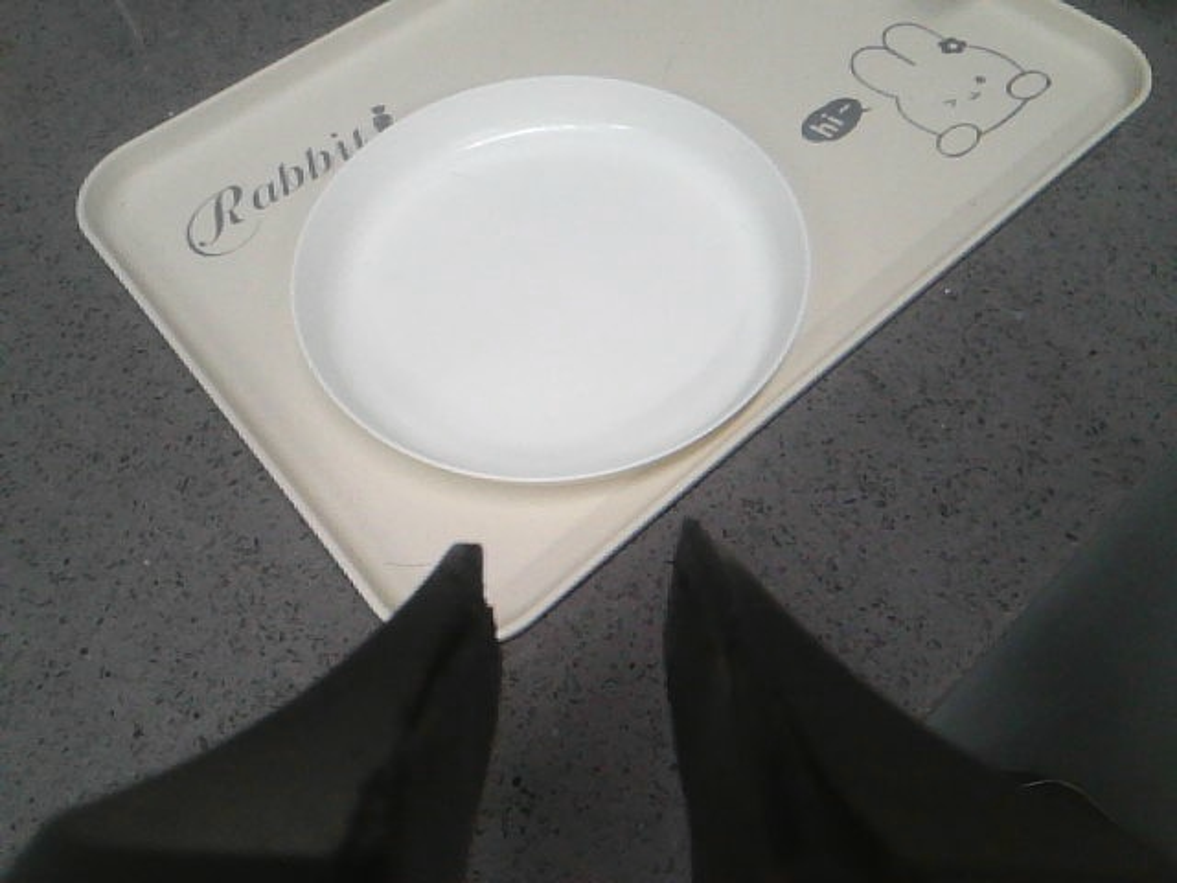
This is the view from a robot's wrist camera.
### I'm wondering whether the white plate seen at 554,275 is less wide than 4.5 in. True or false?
false

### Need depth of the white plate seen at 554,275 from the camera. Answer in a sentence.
The distance between the lens and the white plate seen at 554,275 is 341 mm.

